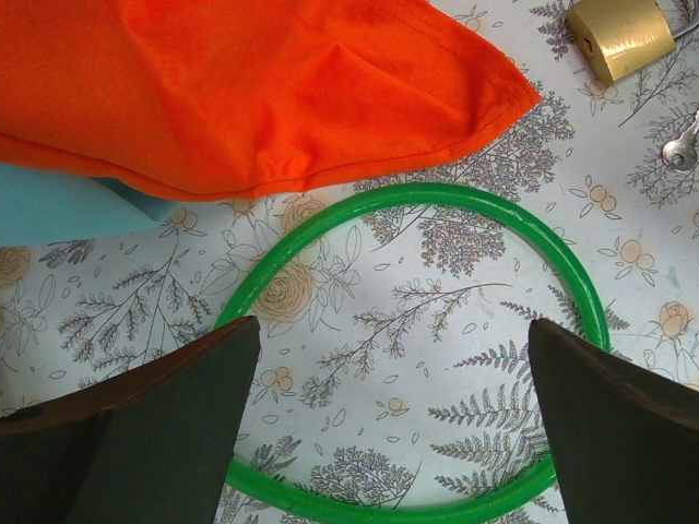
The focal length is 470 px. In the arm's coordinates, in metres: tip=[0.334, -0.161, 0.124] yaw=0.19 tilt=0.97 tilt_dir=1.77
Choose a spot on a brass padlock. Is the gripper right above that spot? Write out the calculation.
Brass padlock: at (625, 37)
Spot straight below the gripper: (402, 320)
Gap right in the image ≈ 0.119 m
Gap up in the image ≈ 0.148 m
Image right, in the arm's axes = (cos(yaw), sin(yaw)) = (cos(0.19), sin(0.19)) = (0.982, 0.189)
Image up, in the arm's axes = (-sin(yaw), cos(yaw)) = (-0.189, 0.982)
Move = gap right × image right + gap up × image up = 0.119 × (0.982, 0.189) + 0.148 × (-0.189, 0.982) = (0.089, 0.168) m
New position = tip + move = (0.334, -0.161) + (0.089, 0.168) = (0.423, 0.007) m
Length of the move = √(0.089² + 0.168²) = 0.190 m
Lined up (within 0.02 m)? 0.190 ≥ 0.02, so no
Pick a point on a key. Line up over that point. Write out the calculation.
Key: at (679, 153)
Spot straight below the gripper: (402, 320)
Gap right in the image ≈ 0.156 m
Gap up in the image ≈ 0.092 m
Image right, in the arm's axes = (cos(yaw), sin(yaw)) = (cos(0.19), sin(0.19)) = (0.982, 0.189)
Image up, in the arm's axes = (-sin(yaw), cos(yaw)) = (-0.189, 0.982)
Move = gap right × image right + gap up × image up = 0.156 × (0.982, 0.189) + 0.092 × (-0.189, 0.982) = (0.136, 0.120) m
New position = tip + move = (0.334, -0.161) + (0.136, 0.120) = (0.470, -0.041) m
Length of the move = √(0.136² + 0.120²) = 0.181 m
Lined up already (within 0.02 m)? 0.181 ≥ 0.02, so no
